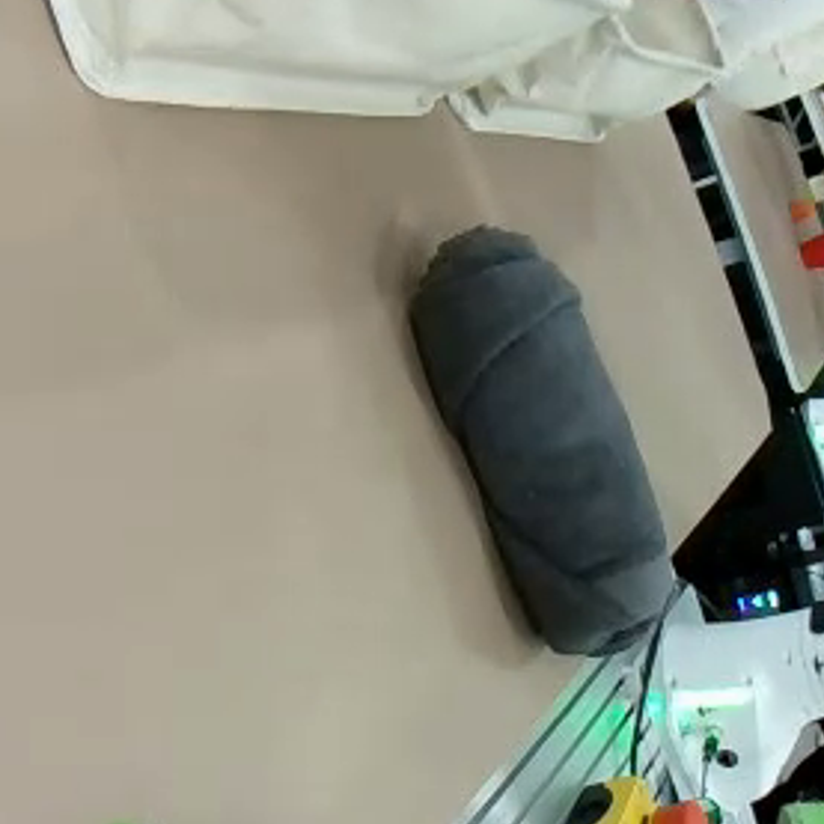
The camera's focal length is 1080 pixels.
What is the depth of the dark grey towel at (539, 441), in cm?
51.4
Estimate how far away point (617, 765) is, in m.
0.930
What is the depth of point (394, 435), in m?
0.472
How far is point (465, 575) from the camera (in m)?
0.494
